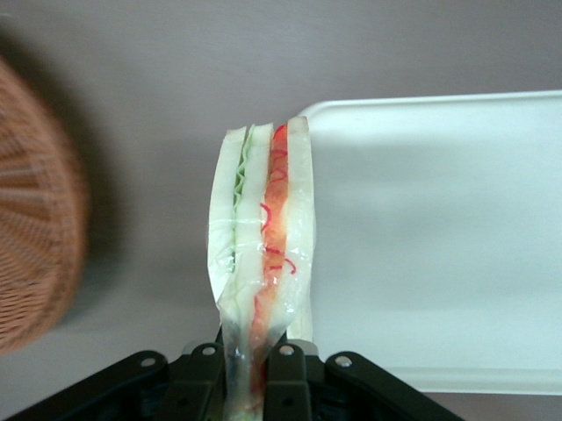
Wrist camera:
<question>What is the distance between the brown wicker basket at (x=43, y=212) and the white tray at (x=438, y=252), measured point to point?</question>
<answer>Approximately 335mm.</answer>
